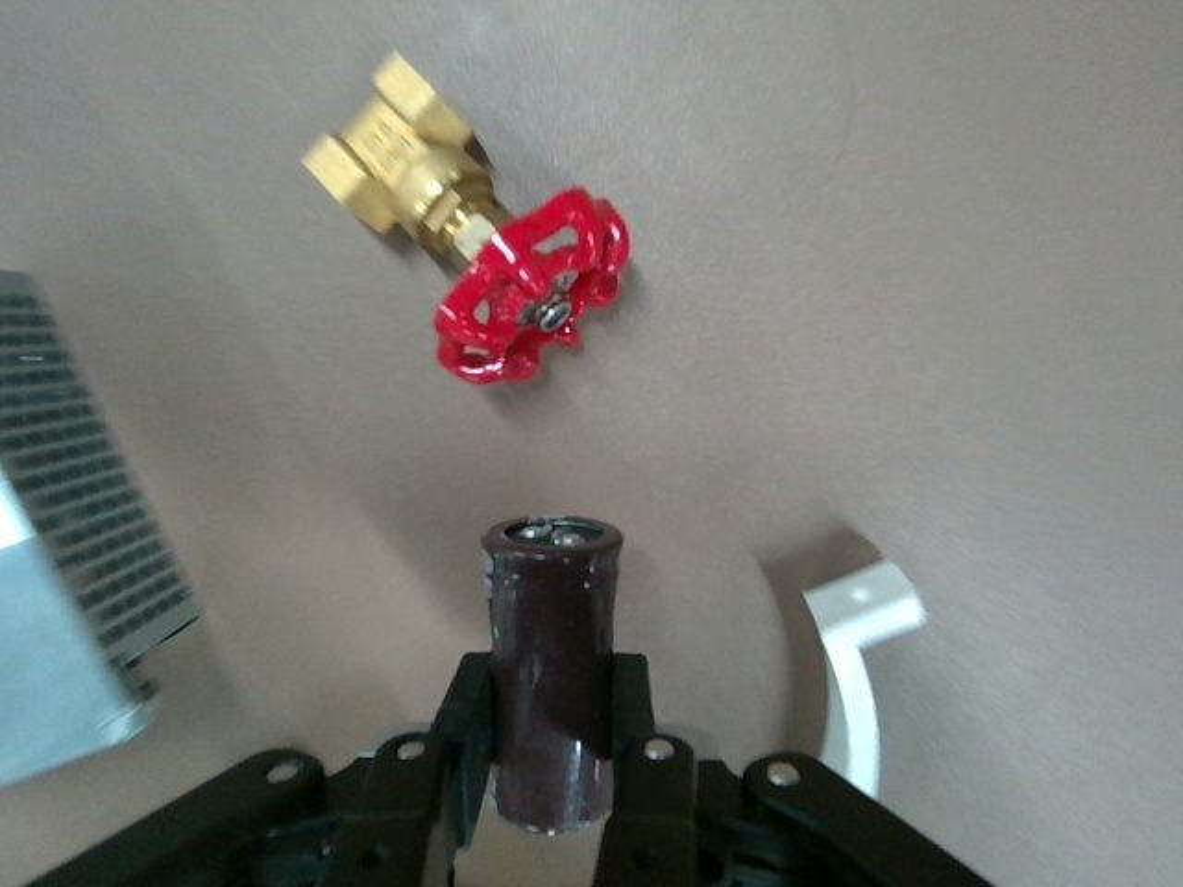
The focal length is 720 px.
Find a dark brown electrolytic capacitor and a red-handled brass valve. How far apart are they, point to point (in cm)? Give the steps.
Dark brown electrolytic capacitor: at (551, 675), depth: about 14.7 cm
Red-handled brass valve: at (527, 285), depth: about 14.2 cm
Gap across the image: about 7.9 cm
Depth gap = 14.7 - 14.2 = 0.5 cm
Straight-line distance = sqrt(gap across the image^2 + depth gap^2) = sqrt(7.9^2 + 0.5^2) = 7.9 cm
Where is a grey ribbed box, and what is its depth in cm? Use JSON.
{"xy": [74, 536], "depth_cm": 18.0}
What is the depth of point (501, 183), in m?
0.18
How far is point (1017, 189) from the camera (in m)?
0.18
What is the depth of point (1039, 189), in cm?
17.6
